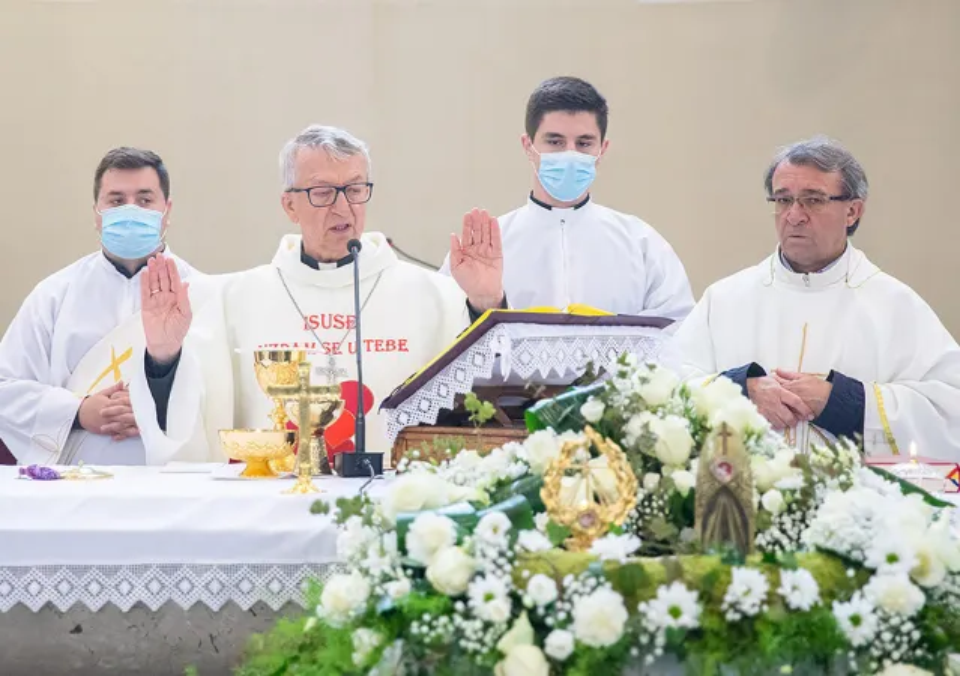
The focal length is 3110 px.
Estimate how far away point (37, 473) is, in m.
7.96
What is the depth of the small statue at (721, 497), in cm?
470.3
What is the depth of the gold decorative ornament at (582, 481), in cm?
487.1
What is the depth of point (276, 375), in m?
7.62
